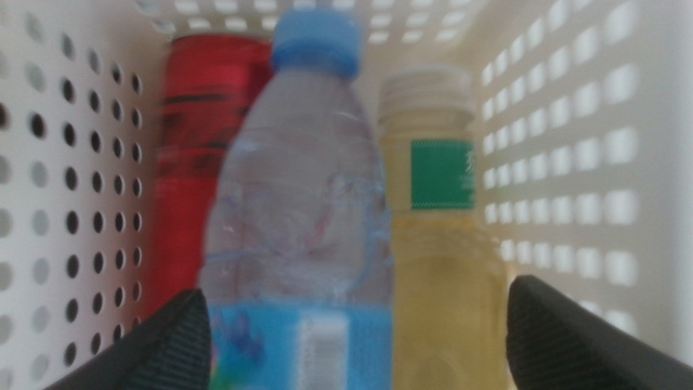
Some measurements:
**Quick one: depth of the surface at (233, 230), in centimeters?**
15.4 centimeters

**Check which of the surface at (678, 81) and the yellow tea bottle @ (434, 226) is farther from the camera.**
The yellow tea bottle @ (434, 226)

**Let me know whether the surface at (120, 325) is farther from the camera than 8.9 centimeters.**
Yep

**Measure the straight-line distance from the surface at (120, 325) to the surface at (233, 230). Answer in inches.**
3.5 inches

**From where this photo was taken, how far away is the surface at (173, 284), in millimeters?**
201 millimeters

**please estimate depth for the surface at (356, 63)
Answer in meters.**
0.198 meters

